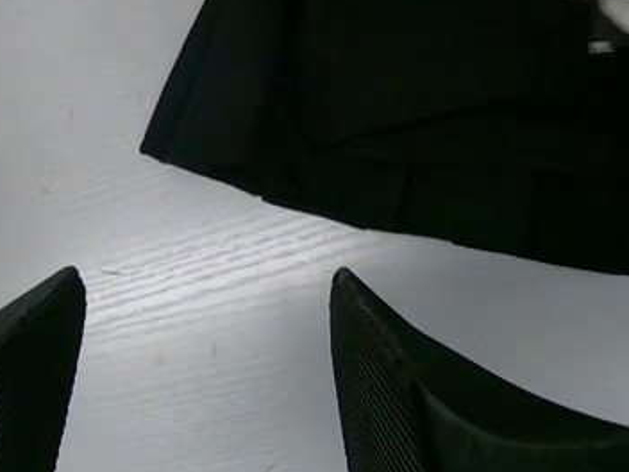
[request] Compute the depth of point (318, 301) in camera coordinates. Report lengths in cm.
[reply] About 35.5 centimeters
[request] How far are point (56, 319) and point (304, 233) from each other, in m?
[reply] About 0.239 meters
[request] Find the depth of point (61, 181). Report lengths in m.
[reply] About 0.363 meters
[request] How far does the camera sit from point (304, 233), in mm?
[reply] About 357 millimeters
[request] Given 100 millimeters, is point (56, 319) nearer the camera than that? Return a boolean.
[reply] False
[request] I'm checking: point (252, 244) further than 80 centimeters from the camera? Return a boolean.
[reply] False
